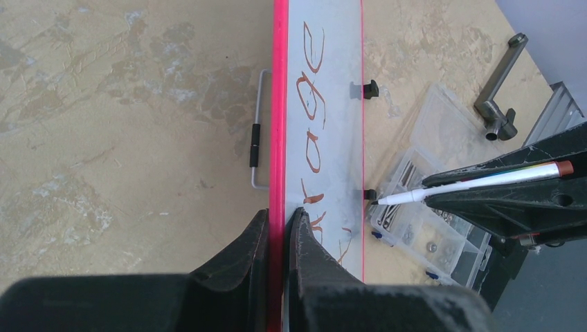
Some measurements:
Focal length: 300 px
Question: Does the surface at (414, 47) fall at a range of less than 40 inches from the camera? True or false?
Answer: true

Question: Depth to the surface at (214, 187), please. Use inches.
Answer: Relative to the camera, the surface at (214, 187) sits at a depth of 13.9 inches.

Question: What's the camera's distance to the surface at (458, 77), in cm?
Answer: The surface at (458, 77) is at a depth of 51.7 centimetres.

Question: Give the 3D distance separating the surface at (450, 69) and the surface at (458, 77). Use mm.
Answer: The direct distance between the surface at (450, 69) and the surface at (458, 77) works out to 22 millimetres.

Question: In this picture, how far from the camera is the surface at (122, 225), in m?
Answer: From the lens, the surface at (122, 225) is about 0.315 metres away.

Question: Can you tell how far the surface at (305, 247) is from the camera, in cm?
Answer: Relative to the camera, the surface at (305, 247) sits at a depth of 9.7 centimetres.

